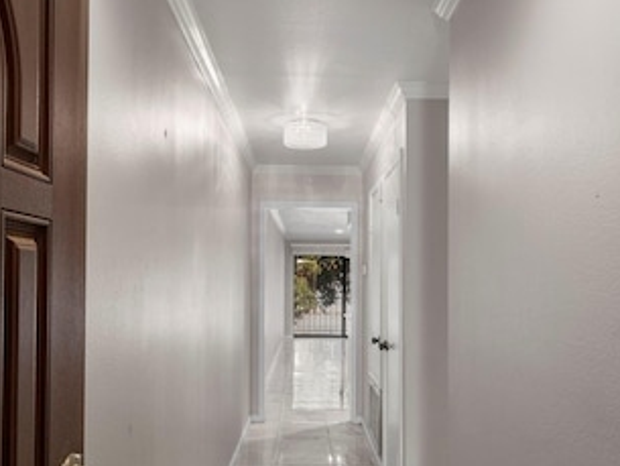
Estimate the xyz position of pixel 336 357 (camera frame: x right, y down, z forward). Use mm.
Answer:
(516, 2483, 12244)

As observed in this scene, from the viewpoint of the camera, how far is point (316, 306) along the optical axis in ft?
54.6

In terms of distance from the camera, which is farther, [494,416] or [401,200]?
[401,200]

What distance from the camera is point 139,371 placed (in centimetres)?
192

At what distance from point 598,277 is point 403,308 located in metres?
2.30

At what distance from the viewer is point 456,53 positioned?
2.49 metres

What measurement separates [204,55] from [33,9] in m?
2.32

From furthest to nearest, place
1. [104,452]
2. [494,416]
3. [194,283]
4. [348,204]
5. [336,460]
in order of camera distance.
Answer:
[348,204], [336,460], [194,283], [494,416], [104,452]

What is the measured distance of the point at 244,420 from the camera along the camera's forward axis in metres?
5.35

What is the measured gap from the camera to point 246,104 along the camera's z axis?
4.11 m

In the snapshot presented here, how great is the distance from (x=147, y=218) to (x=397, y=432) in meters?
2.32

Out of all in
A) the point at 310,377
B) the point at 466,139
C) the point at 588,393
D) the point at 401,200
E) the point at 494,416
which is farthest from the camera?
the point at 310,377

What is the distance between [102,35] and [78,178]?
30.2 inches

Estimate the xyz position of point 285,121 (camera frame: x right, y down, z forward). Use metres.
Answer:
(-0.17, -0.77, 4.43)

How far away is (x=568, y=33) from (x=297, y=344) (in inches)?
534

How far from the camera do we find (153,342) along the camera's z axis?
2.10 metres

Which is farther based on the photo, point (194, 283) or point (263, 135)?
point (263, 135)

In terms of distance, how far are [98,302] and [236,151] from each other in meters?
3.26

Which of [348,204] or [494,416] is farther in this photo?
[348,204]

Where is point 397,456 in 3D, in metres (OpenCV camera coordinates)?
(0.53, 1.37, 3.71)

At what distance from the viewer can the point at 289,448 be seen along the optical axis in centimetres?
504

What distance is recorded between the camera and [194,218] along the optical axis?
298cm

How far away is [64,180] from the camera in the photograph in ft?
3.14
